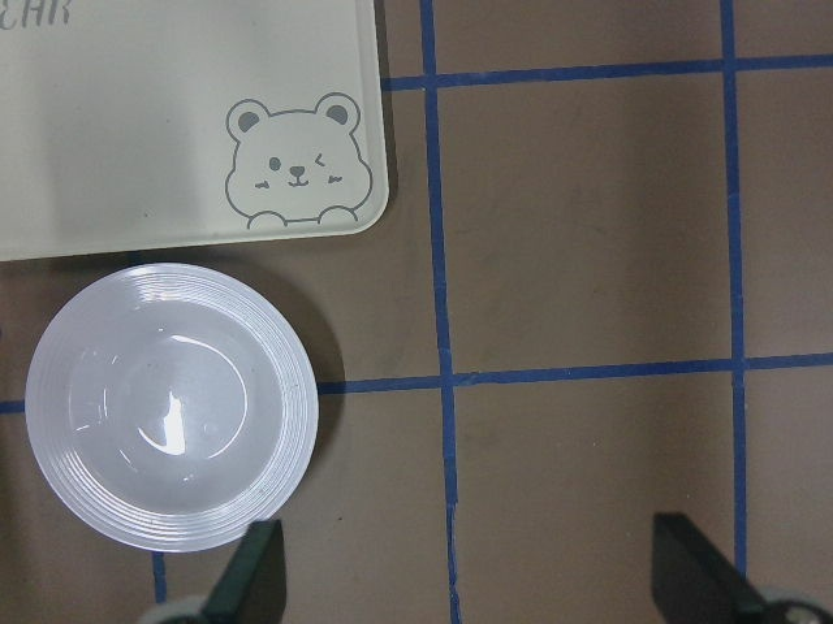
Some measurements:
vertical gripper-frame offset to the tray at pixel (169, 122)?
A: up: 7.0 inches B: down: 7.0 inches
A: up: 7.0 inches

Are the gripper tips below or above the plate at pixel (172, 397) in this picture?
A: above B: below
B: below

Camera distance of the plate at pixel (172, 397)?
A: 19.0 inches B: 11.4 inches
A: 19.0 inches

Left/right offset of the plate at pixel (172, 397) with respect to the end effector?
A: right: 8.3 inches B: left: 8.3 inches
B: left: 8.3 inches

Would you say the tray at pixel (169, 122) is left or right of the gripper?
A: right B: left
B: left

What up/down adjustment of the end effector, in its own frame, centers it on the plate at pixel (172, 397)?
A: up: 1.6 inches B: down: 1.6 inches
B: down: 1.6 inches

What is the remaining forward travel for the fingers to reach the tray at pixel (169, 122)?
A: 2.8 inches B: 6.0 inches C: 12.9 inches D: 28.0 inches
C: 12.9 inches

